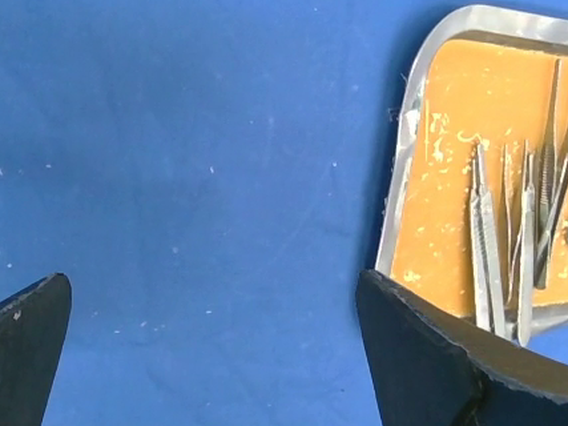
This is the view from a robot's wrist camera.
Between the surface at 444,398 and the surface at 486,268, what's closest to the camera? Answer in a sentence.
From the camera's viewpoint, the closer of the surface at 444,398 and the surface at 486,268 is the surface at 444,398.

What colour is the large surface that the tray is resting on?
The surface is blue.

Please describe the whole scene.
A metal tray with several slim metal instruments in it sits at the right side of a cloth-like surface. The surface is mostly bare, apart from small light specks scattered across it. Two dark gripper fingers reach in from the bottom of the view.

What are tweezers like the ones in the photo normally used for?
They are normally used for gripping and picking up small things.

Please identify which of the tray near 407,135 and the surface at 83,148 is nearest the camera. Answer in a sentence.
Of the two, the tray near 407,135 and the surface at 83,148, the one nearest the camera is the surface at 83,148.

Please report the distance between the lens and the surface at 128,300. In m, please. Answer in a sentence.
The surface at 128,300 is at a depth of 0.227 metres.

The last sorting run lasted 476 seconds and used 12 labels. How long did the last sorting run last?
The last sorting run lasted 476 seconds.

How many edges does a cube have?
A cube has twelve edges.

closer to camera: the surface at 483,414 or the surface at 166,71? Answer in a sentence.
Comparing how far the surface at 483,414 and the surface at 166,71 are from the camera, the nearer is the surface at 483,414.

